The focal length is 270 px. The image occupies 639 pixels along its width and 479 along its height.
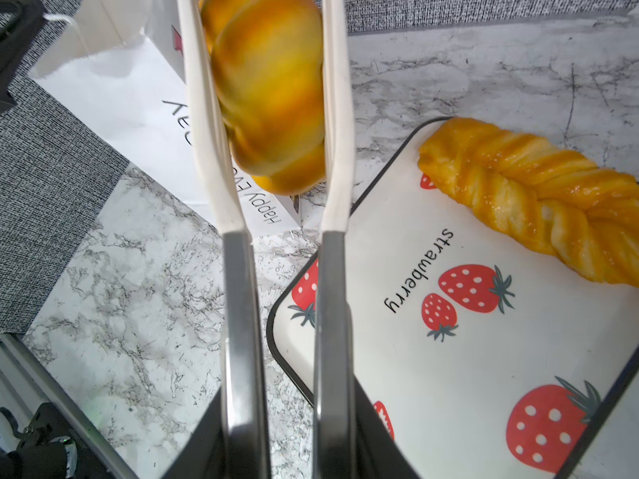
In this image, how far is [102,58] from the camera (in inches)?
5.64

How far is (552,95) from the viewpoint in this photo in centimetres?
34.7

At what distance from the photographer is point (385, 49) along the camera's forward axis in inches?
17.76

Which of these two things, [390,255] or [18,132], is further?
[18,132]

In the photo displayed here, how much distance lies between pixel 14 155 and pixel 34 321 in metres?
0.292

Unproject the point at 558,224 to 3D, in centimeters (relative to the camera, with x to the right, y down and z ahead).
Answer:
(20.9, -1.3, 25.9)

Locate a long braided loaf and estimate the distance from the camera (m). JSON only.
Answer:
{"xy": [544, 199], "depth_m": 0.278}

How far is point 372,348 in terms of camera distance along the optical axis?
0.296m

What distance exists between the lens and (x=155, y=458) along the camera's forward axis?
317 millimetres

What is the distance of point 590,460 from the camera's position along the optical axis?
0.235m

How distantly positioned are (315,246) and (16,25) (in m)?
0.328

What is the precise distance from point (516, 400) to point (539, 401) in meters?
0.016

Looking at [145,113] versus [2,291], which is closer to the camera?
[145,113]

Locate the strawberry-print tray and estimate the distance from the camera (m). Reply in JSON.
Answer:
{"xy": [460, 373], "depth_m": 0.271}

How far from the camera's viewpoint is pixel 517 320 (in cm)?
27.4

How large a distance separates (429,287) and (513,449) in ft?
0.444

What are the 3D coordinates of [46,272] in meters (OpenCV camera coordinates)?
(-0.574, 0.066, 0.510)

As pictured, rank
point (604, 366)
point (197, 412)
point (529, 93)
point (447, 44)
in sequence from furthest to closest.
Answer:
point (447, 44) → point (529, 93) → point (197, 412) → point (604, 366)

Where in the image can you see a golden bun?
(270, 91)

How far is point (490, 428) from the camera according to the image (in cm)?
25.1
